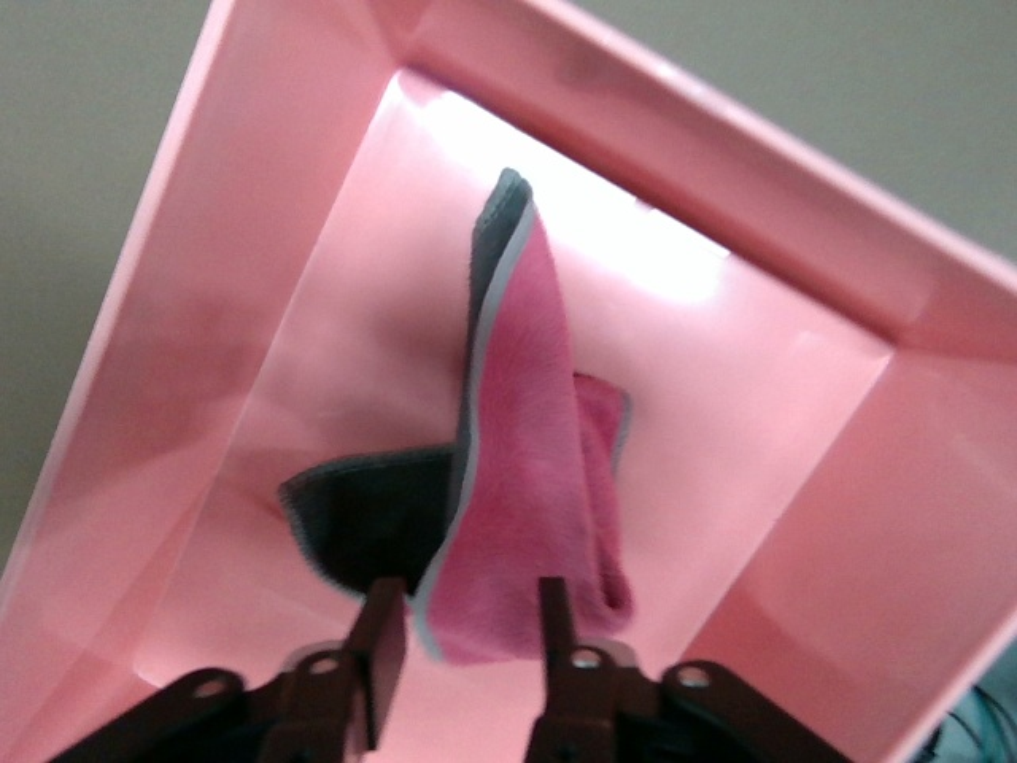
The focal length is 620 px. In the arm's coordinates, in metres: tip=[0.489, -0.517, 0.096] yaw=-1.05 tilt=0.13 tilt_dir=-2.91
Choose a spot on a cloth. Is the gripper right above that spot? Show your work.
Cloth: at (531, 461)
Going straight down, the gripper lands at: (481, 545)
Gap right in the image ≈ 0.016 m
Gap up in the image ≈ 0.026 m
Image right, in the arm's axes = (cos(yaw), sin(yaw)) = (cos(-1.05), sin(-1.05)) = (0.498, -0.867)
Image up, in the arm's axes = (-sin(yaw), cos(yaw)) = (0.867, 0.498)
Move = gap right * image right + gap up * image up = 0.016 * (0.498, -0.867) + 0.026 * (0.867, 0.498) = (0.031, -0.001) m
Goal = tip + move = (0.489, -0.517) + (0.031, -0.001) = (0.520, -0.518) m
Distance to move = sqrt(0.031^2 + (-0.001)^2) = 0.031 m
Lined up (within 0.02 m)? 0.031 >= 0.02, so no
